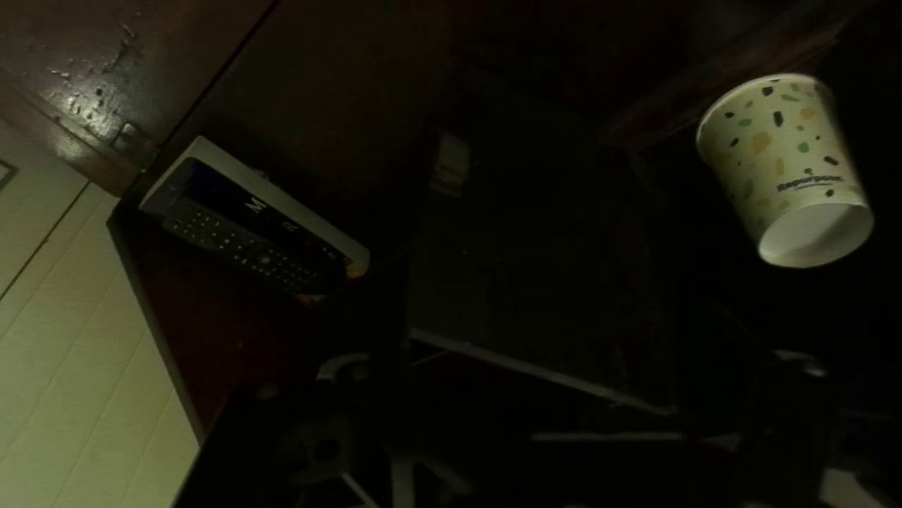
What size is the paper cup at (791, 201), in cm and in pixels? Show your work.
Physical span ≈ 13.3 cm
Endpoints: (751, 81), (813, 266)
Span in the image = √((813 - 751)² + (266 - 81)²) = 195 px
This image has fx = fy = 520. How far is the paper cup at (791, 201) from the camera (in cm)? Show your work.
Depth = focal length · physical span / span in the image = 520 · 13.3 / 195 = 35.5 cm
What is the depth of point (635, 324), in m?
0.286
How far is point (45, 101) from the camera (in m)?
0.438
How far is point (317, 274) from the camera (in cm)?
50.1
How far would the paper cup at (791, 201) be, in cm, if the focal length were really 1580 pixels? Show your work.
Depth = focal length · physical span / span in the image = 1580 · 13.3 / 195 = 107.8 cm
